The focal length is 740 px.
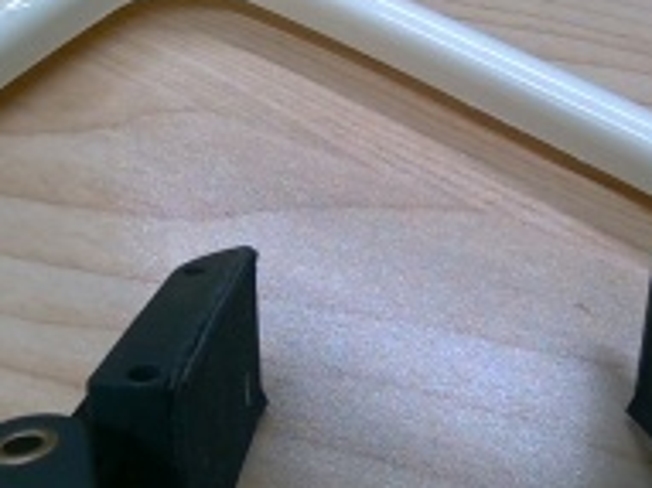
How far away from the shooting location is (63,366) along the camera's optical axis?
4.45 inches

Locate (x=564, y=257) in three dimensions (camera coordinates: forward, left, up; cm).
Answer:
(11.7, -3.9, -0.2)

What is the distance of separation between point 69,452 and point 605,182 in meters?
0.097

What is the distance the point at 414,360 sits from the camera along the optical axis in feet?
0.359

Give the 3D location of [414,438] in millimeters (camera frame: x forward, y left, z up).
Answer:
(103, -13, -27)

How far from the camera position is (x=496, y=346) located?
11.0 cm

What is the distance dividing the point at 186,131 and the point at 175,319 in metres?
0.067

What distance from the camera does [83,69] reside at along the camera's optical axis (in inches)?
5.72

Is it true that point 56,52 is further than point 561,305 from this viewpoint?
Yes

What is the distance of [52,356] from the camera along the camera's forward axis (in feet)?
0.374

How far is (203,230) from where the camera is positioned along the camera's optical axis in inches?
4.89

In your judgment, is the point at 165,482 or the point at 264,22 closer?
the point at 165,482

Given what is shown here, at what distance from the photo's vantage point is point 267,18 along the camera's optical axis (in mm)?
150

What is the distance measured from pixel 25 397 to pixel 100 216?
0.032 meters

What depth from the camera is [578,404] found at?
10.4 cm

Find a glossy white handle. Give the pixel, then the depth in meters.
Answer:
(486, 59), 0.125 meters

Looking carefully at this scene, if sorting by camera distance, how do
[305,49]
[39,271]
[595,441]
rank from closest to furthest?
[595,441], [39,271], [305,49]
